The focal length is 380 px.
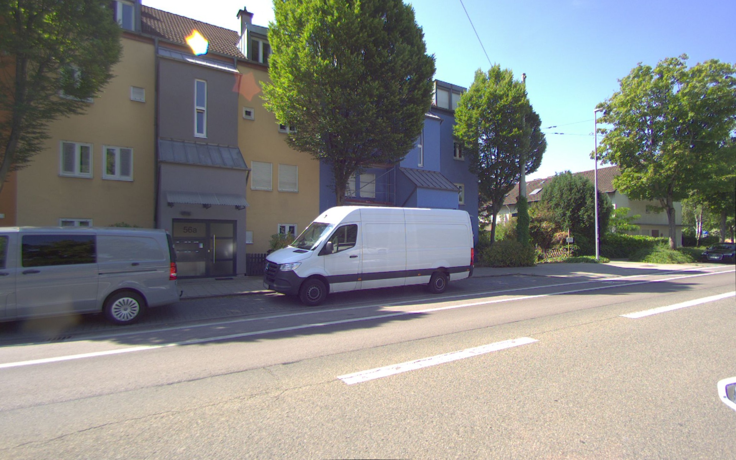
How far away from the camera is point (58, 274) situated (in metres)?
7.13

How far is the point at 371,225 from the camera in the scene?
10844 millimetres

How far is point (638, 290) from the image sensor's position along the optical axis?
10.6 meters

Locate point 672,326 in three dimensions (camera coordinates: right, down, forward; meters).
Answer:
(4.95, 1.47, 6.19)

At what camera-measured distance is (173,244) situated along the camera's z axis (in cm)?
824

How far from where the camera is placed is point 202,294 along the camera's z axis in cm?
1028

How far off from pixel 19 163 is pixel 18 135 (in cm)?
289

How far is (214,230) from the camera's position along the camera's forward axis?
14.0 m

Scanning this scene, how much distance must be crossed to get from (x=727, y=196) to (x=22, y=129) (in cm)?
4924

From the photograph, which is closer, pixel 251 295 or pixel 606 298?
pixel 606 298

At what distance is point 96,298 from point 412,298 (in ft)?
23.6

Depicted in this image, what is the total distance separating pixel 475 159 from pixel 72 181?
1862 cm

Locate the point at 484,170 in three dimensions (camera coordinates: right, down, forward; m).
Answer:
(6.53, -3.40, 21.61)

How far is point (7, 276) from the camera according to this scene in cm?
673

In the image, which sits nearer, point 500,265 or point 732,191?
point 500,265

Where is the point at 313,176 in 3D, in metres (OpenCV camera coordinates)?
(-2.83, -2.68, 18.72)

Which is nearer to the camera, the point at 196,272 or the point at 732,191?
the point at 196,272

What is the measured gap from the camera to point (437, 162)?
21.6 metres

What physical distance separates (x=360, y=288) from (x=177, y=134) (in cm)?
923

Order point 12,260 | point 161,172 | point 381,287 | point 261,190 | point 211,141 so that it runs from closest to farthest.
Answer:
1. point 12,260
2. point 381,287
3. point 161,172
4. point 211,141
5. point 261,190

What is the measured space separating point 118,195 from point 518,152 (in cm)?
1946

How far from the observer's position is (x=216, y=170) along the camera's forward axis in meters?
13.9

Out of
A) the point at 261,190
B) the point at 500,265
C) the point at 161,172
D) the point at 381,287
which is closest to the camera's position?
the point at 381,287
